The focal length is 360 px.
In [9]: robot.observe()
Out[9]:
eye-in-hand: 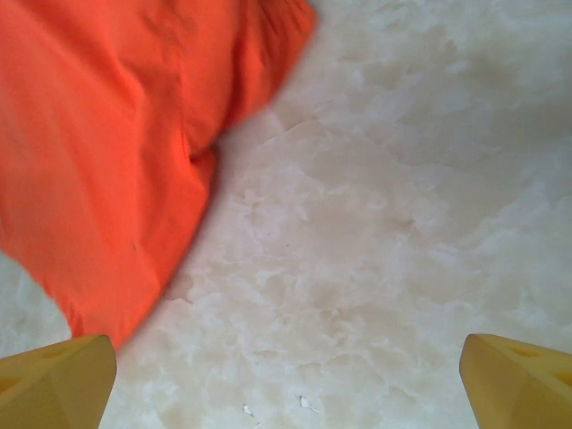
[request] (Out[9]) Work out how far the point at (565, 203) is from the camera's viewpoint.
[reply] 8.8 in
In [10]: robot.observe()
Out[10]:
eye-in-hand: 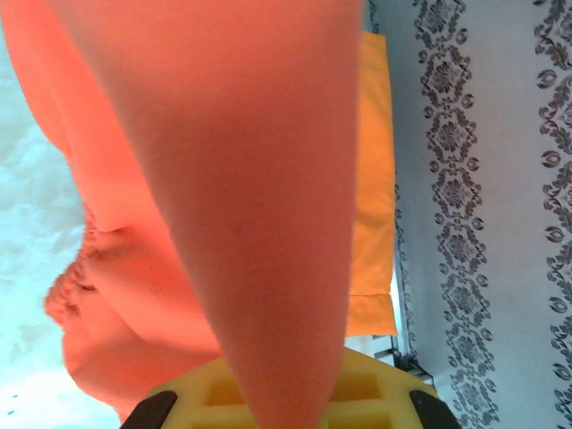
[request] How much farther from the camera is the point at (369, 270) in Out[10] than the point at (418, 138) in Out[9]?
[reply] 3.0 in
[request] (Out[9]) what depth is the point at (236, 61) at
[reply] 12.1 in
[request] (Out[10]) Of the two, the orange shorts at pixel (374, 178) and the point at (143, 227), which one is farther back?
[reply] the orange shorts at pixel (374, 178)
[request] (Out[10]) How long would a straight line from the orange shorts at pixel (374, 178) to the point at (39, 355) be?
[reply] 14.7 in
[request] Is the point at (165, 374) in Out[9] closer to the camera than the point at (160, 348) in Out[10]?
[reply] nope
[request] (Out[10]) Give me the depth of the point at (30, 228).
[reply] 12.9 in
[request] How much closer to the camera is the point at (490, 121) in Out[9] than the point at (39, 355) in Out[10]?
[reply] 3.3 in
